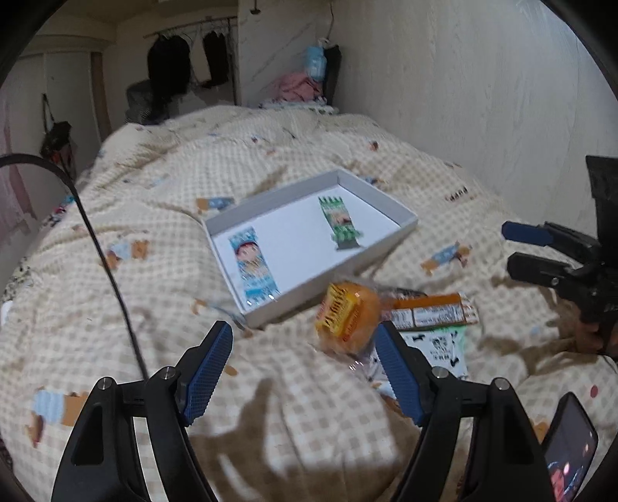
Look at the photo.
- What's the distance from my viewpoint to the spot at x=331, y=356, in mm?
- I'd estimate 209 mm.
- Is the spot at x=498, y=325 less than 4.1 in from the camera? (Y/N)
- N
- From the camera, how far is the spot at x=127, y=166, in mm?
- Close to 560 mm.
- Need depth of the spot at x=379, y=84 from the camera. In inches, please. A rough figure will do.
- It's about 36 in away.
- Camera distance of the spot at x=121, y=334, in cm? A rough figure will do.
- The camera is 14 cm from the spot at x=121, y=334.
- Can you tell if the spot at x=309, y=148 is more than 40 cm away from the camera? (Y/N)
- Y
